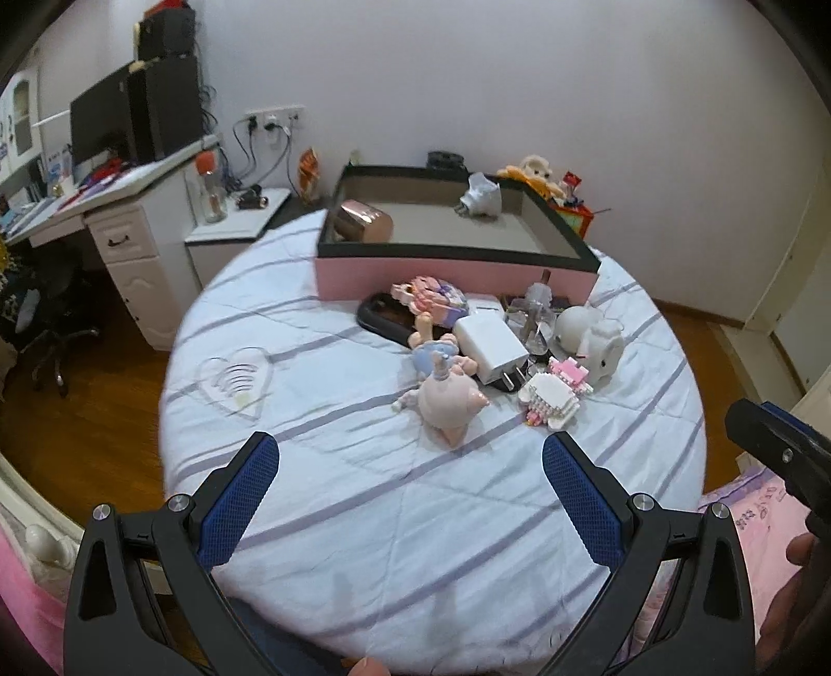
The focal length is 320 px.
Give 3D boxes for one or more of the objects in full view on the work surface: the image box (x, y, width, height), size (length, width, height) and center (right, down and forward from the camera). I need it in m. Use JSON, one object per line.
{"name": "white animal figurine", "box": [393, 352, 96, 96], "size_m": [0.049, 0.033, 0.035], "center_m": [0.016, 0.042, 0.205]}

